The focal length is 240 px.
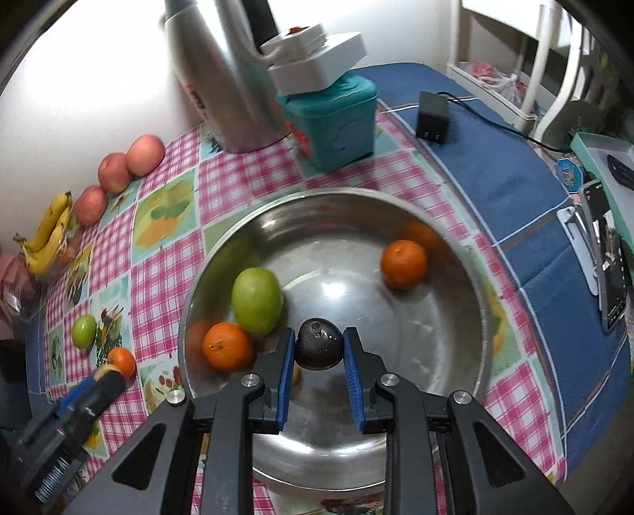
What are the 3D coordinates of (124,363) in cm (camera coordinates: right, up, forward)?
(-20.2, -9.5, 18.3)

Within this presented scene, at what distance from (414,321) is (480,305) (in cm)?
5.4

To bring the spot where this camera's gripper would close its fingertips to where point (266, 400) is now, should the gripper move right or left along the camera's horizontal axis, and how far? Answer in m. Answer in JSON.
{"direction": "left", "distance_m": 0.018}

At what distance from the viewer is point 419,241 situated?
0.177m

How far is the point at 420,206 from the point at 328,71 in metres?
0.147

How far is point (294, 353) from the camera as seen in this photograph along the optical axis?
118mm

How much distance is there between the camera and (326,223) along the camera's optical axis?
0.204 metres

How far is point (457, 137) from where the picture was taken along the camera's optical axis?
233 millimetres

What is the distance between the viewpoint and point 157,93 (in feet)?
0.848

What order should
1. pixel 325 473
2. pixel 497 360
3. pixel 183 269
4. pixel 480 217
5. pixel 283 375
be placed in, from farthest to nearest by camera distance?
1. pixel 183 269
2. pixel 480 217
3. pixel 497 360
4. pixel 325 473
5. pixel 283 375

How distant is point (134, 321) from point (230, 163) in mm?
230

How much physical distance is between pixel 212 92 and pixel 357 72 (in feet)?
0.940

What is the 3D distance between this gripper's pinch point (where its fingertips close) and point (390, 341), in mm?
73

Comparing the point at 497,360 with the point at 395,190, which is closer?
the point at 497,360

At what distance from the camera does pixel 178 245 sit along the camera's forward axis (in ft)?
0.807

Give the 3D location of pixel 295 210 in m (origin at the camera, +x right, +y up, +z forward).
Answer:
(-0.018, 0.052, 0.199)

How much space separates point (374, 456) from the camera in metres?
0.133

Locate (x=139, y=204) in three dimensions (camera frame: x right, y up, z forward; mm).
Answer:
(-275, 106, 294)

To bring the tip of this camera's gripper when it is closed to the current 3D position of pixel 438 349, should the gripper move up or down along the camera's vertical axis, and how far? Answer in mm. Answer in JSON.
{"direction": "down", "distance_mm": 21}

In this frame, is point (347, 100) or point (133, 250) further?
point (133, 250)

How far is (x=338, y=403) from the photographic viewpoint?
0.539 ft

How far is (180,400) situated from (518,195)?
1.075ft

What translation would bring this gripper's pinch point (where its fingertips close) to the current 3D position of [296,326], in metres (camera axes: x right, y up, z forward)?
(-0.016, -0.007, 0.062)

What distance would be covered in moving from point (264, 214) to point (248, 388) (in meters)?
0.152

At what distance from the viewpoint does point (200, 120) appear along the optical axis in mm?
341

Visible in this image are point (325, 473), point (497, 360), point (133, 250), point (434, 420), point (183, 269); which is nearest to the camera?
point (434, 420)

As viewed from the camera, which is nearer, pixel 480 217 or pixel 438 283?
pixel 438 283
